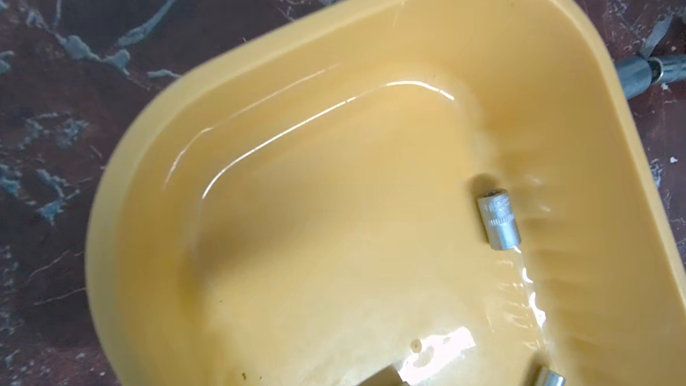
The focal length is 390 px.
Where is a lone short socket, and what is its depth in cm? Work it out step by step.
Position in the image: (500, 221)
Edges: (491, 192), (506, 250)
Size in pixels = sqrt((506 - 491)^2 + (250 - 192)^2) = 60 px
Actual size ≈ 2.6 cm
Distance from the camera = focal length * actual size / size in pixels = 390 * 2.6 / 60 = 16.9 cm
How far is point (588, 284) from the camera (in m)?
0.171
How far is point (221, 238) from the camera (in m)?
0.153
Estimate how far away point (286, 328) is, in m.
0.161
